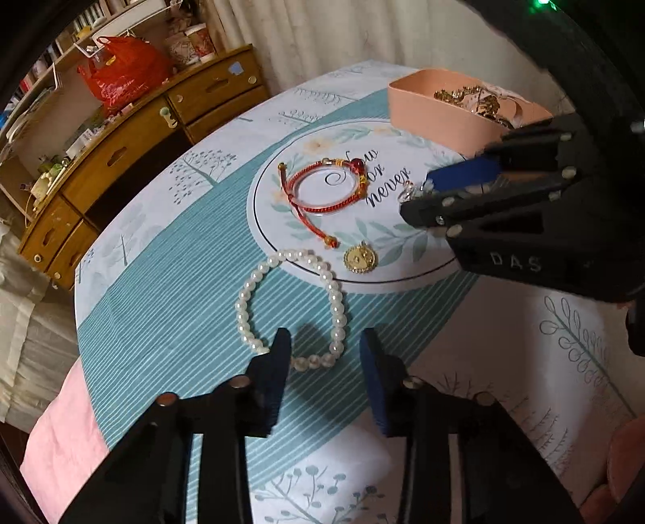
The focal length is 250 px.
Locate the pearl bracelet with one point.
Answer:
(290, 306)

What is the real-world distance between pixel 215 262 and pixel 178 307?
4.5 cm

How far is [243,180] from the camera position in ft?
0.71

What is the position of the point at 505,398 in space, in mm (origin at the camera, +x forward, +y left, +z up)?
(95, -102, -69)

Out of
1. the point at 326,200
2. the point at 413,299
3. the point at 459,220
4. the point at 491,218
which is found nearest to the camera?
the point at 491,218

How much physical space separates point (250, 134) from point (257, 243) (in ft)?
0.58

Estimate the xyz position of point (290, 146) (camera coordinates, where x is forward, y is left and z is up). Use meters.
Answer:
(0.228, 0.032, 0.129)

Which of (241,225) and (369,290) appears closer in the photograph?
(369,290)

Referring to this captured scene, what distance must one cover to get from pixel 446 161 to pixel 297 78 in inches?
25.94

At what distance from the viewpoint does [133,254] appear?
20.4cm

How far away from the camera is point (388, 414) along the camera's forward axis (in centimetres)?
6.5

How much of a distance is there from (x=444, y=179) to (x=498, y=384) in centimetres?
13.3

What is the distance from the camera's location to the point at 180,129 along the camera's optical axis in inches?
25.55

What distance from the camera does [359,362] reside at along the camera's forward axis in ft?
0.41

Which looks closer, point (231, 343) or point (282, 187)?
point (231, 343)

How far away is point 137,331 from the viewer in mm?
160

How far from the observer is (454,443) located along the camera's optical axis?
3.65 inches

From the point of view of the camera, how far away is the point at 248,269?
165mm
